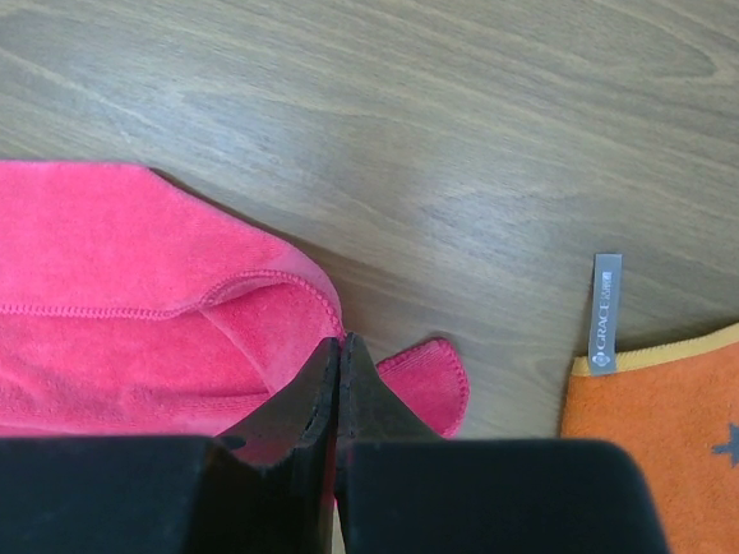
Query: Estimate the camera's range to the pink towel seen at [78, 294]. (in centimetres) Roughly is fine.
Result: 26 cm
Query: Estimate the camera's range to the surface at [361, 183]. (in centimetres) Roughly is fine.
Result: 25 cm
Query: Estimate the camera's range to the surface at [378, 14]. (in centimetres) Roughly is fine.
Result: 24 cm
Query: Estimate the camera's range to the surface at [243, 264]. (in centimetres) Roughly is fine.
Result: 24 cm
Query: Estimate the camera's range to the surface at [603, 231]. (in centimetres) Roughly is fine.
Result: 25 cm
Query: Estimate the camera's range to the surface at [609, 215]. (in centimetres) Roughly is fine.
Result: 25 cm
